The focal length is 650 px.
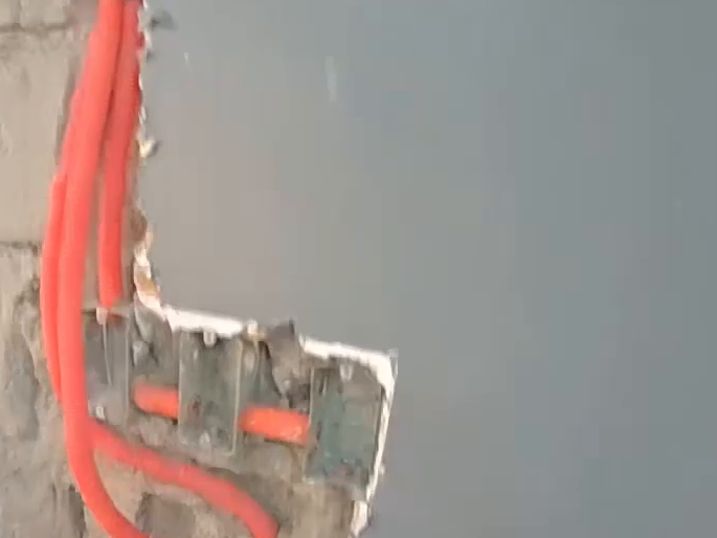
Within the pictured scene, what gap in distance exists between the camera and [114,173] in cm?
48.8

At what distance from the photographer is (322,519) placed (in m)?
0.470

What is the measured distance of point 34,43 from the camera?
0.510m

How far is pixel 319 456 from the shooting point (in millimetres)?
473

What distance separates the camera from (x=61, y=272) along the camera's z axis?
46.0 centimetres

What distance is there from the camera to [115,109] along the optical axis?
1.569 feet

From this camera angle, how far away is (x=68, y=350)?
0.450 metres

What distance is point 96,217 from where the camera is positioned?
1.589 feet

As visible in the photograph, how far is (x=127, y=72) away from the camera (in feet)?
1.559
